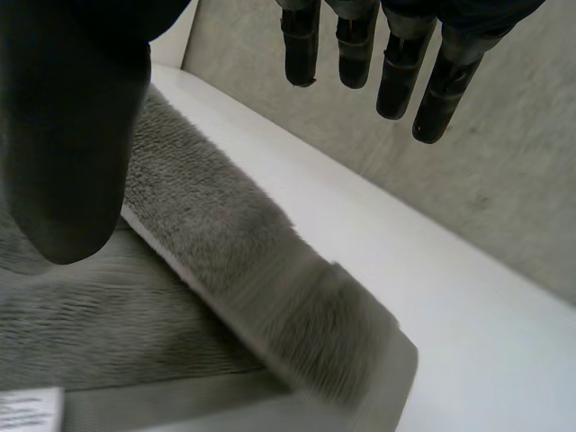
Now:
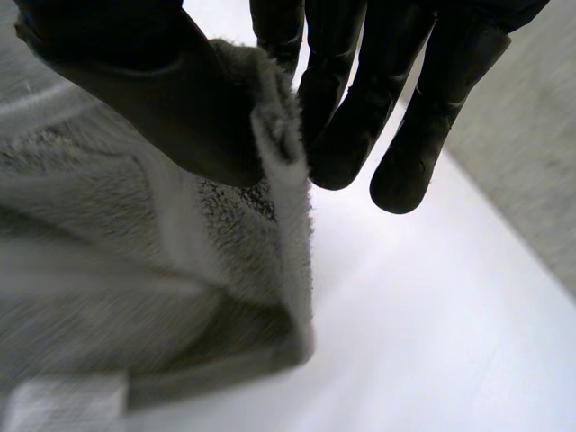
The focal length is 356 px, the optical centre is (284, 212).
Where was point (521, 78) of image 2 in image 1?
[559, 185]
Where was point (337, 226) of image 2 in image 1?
[496, 388]
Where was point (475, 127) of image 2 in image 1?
[529, 236]
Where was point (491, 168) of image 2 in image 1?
[562, 273]
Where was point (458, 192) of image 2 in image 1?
[547, 305]
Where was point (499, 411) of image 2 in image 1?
out of view
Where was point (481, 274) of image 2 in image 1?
out of view
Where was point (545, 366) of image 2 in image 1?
out of view
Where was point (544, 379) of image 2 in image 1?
out of view
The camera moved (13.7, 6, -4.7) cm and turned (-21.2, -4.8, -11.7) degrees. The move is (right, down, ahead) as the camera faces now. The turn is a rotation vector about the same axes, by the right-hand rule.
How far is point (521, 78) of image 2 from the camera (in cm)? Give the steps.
In image 1: (559, 185)
Lens distortion: small
Corrected for the turn = (559, 185) rotated by (21.2, 4.8, 11.7) degrees = (648, 107)
Parallax in x = 648 - 521 = 127 px
Pixels from centre = 648 - 284 = 364 px
Depth = (focal length * move right - pixels from centre * move ahead) / parallax = (356 * 13.7 - 364 * (-4.7)) / 127 = (4877.2 - (-1710.8)) / 127 = 6588 / 127 = 51.9 cm
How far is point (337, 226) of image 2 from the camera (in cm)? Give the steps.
In image 1: (496, 388)
Lens distortion: small
Corrected for the turn = (496, 388) rotated by (21.2, 4.8, 11.7) degrees = (484, 287)
Parallax in x = 484 - 337 = 147 px
Pixels from centre = 484 - 284 = 200 px
Depth = (focal length * move right - pixels from centre * move ahead) / parallax = (356 * 13.7 - 200 * (-4.7)) / 147 = (4877.2 - (-940)) / 147 = 5817.2 / 147 = 39.6 cm
